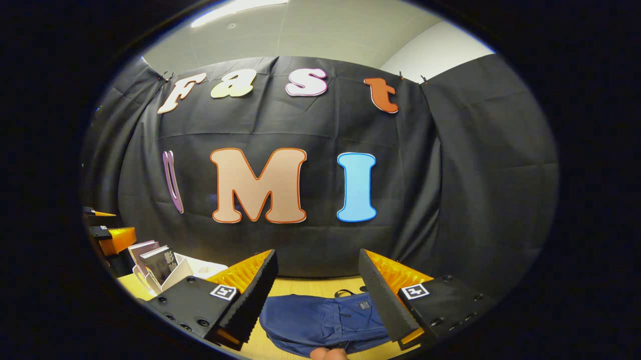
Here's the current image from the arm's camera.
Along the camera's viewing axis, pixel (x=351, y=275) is 629mm out.
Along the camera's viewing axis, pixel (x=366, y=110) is 641mm out.
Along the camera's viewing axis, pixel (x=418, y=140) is 674mm out.
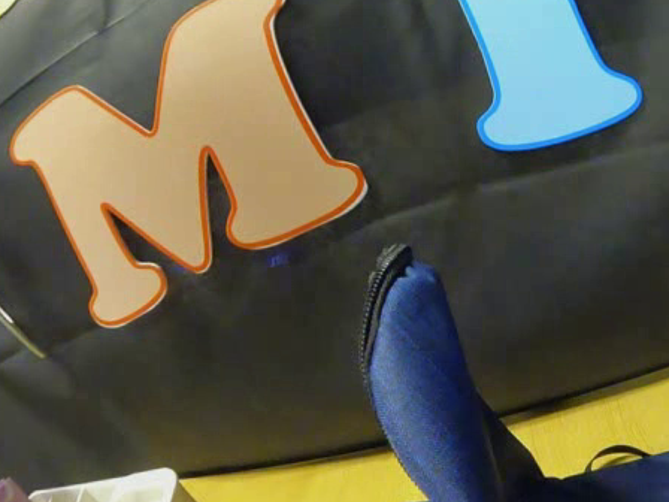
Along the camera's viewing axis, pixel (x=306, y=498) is 535mm out.
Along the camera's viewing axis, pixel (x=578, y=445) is 421mm out.
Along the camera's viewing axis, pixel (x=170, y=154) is 457mm out.
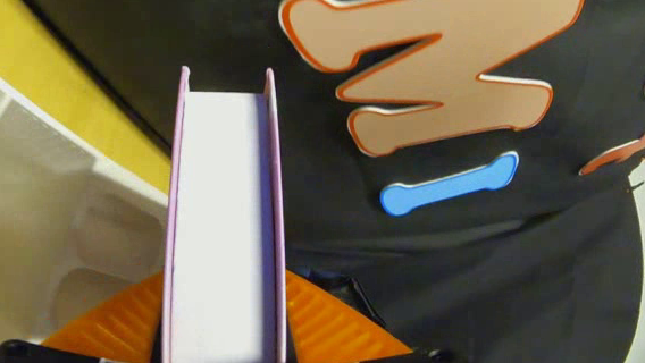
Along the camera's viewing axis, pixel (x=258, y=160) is 128mm out.
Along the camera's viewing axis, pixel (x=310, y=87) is 378mm out.
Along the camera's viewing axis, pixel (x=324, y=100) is 396mm out.
